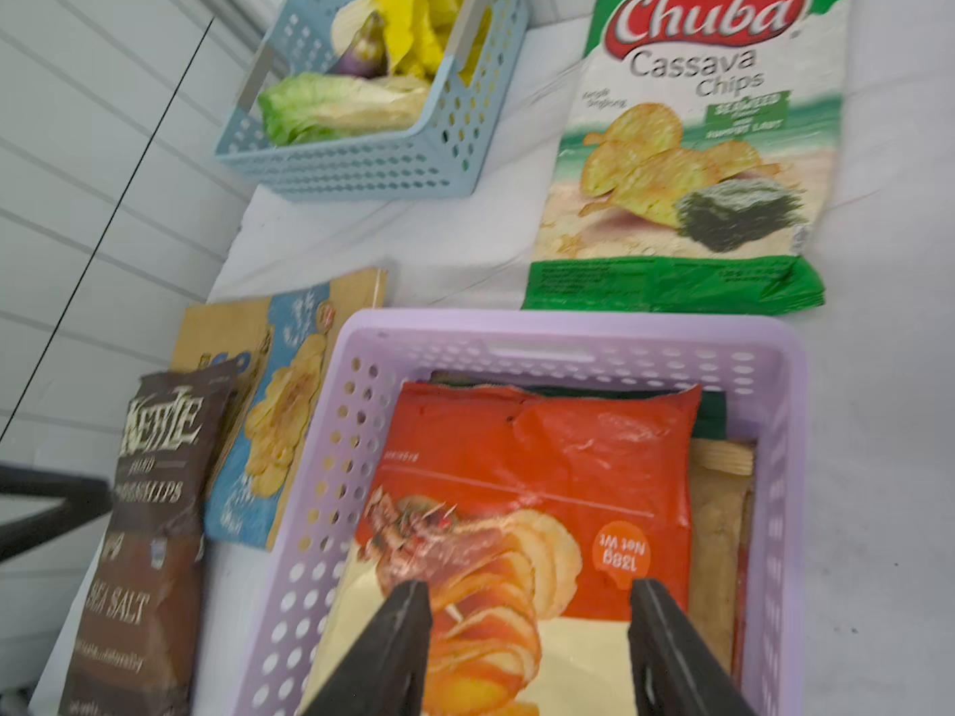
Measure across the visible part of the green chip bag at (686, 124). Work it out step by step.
Real span ≈ 18.2 cm
Endpoints: (569, 114), (839, 137)
Span in the image = √((839 - 569)² + (137 - 114)²) = 271 px
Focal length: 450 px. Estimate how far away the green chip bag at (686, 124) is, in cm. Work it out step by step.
Distance from the camera = focal length × real span / span in the image = 450 × 18.2 / 271 = 30.2 cm
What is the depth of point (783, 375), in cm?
18.4
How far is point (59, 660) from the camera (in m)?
0.435
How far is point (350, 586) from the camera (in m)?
0.253
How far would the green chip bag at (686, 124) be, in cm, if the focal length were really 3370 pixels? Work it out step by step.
Distance from the camera = focal length × real span / span in the image = 3370 × 18.2 / 271 = 226.3 cm
